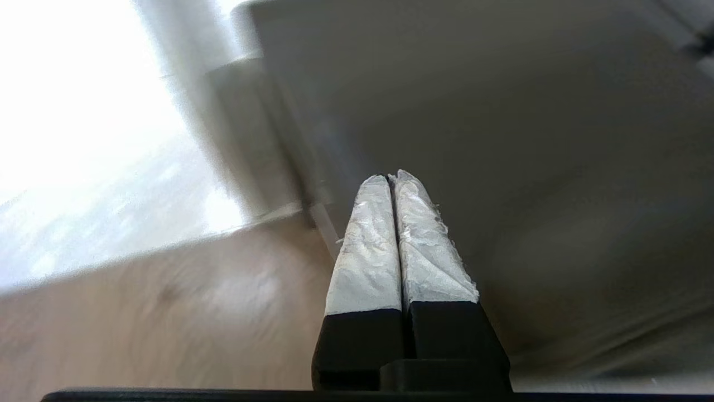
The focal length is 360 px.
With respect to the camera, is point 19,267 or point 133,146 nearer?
point 19,267

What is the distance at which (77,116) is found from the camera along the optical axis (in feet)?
3.549

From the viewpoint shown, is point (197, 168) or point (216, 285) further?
point (197, 168)

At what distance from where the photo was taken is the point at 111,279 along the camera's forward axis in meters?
0.836

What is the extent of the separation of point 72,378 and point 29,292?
0.241 m

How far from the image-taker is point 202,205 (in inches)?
36.84

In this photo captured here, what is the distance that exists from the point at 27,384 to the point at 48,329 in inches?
4.26

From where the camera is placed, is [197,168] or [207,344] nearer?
[207,344]

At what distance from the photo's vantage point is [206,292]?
826 mm

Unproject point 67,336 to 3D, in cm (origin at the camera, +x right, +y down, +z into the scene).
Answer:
(-63.0, 28.1, 77.5)

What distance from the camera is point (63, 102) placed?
111.0 cm

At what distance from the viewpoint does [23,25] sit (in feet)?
4.246

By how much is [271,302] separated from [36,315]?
1.706 feet

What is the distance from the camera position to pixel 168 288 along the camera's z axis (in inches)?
32.63

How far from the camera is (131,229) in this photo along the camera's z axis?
899 mm

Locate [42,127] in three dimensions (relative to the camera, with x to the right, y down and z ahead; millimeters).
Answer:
(-935, -234, 1058)

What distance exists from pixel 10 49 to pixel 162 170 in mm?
816

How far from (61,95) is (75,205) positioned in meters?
0.444

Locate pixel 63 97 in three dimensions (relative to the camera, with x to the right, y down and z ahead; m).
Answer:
(-0.924, -0.339, 1.120)

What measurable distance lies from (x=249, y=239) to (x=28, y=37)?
1.182 m

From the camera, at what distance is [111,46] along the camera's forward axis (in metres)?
1.248
